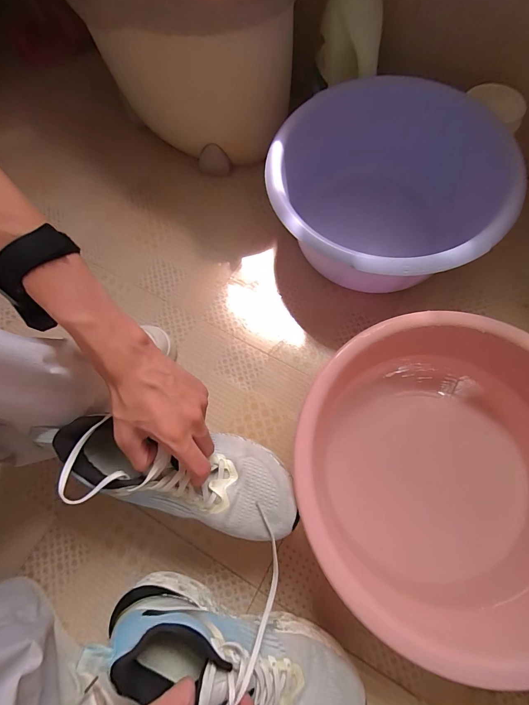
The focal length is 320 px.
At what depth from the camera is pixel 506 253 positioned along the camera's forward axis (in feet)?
1.883

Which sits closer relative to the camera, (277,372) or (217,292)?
(277,372)

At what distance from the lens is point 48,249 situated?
28.2 cm

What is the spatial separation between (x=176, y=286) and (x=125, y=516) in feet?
1.255

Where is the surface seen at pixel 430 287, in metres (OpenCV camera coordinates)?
(0.297, -0.116, 0.549)

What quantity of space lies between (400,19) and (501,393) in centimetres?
65.0

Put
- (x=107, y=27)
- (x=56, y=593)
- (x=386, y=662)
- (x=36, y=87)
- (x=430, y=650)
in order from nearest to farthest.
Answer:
(x=430, y=650)
(x=386, y=662)
(x=56, y=593)
(x=107, y=27)
(x=36, y=87)

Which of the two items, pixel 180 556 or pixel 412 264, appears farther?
pixel 180 556

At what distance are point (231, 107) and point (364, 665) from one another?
2.810 ft

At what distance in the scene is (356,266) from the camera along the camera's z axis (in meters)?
0.422

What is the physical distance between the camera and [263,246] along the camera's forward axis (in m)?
0.610

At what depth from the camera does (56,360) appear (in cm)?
31.6

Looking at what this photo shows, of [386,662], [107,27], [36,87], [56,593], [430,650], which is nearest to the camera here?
[430,650]

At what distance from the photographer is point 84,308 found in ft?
0.955

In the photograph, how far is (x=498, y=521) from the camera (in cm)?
41.8

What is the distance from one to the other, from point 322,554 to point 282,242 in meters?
0.504

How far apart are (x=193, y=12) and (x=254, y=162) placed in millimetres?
239

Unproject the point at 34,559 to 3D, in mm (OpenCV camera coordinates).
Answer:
(-313, 285, 454)

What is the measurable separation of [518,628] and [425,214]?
64.7cm

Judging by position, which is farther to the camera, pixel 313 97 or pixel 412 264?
pixel 313 97

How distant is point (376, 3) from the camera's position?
19.12 inches

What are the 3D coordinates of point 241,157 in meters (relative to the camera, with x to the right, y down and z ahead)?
(-0.043, -0.396, 0.656)

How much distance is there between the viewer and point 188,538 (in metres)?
0.454
